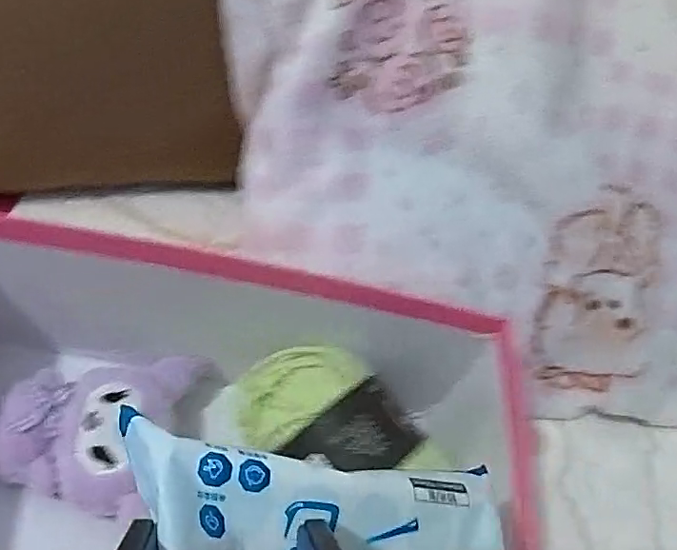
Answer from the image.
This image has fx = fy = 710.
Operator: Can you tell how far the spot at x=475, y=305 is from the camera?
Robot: It's 384 mm away.
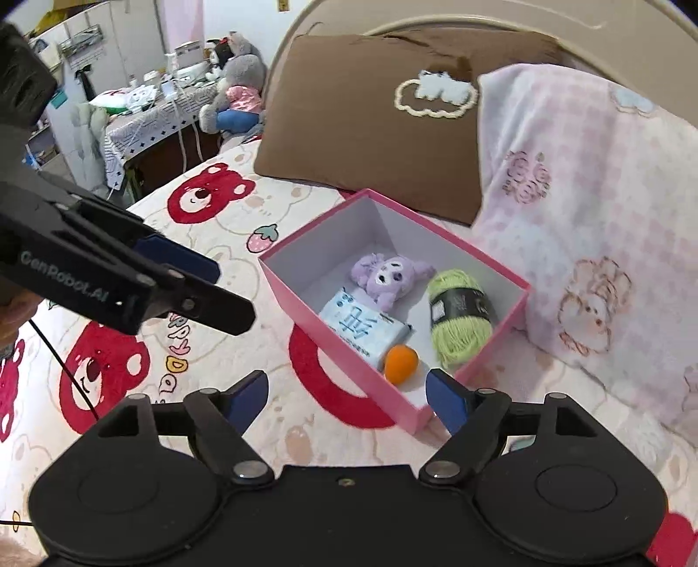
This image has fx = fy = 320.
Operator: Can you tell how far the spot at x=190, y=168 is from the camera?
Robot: It's 1199 mm away.
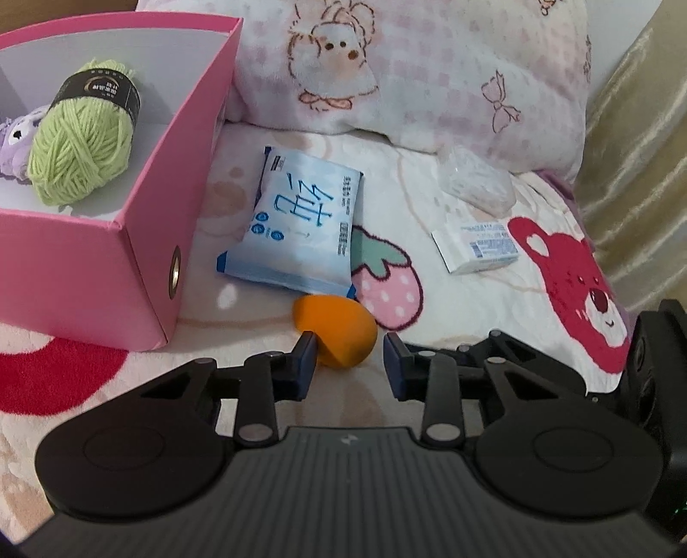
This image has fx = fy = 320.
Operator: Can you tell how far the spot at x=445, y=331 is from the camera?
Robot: It's 218 mm away.
